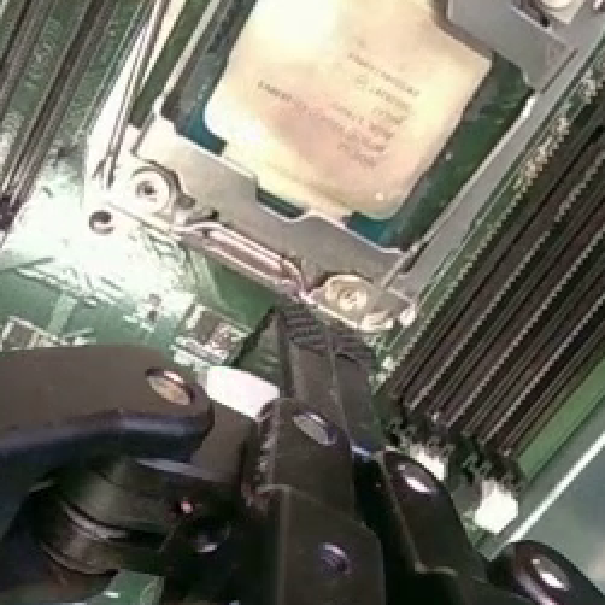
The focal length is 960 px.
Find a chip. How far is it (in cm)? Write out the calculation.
Pixel: (345, 87)
Edges: (242, 32), (443, 147)
Size in the image = sqrt((443 - 242)^2 + (147 - 32)^2) = 232 px
True size ≈ 4.3 cm
Depth = focal length * true size / size in the image = 960 * 4.3 / 232 = 17.8 cm
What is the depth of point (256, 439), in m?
0.120
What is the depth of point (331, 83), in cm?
17.5
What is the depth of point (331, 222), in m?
0.191
